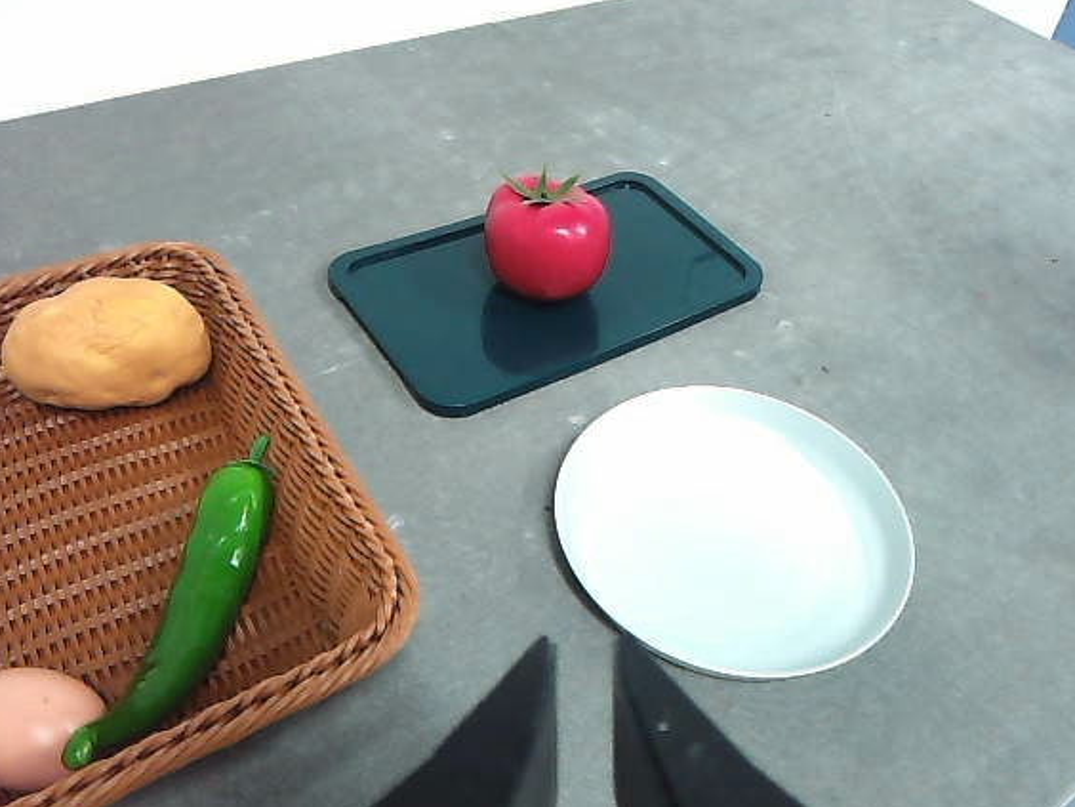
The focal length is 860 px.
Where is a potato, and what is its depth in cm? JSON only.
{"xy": [105, 342], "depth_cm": 42.0}
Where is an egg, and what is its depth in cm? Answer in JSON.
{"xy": [20, 724], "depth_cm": 31.5}
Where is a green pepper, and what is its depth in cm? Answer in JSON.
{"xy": [201, 596], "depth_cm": 36.7}
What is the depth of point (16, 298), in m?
0.446
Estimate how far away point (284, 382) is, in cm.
42.1
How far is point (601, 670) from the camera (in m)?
0.404
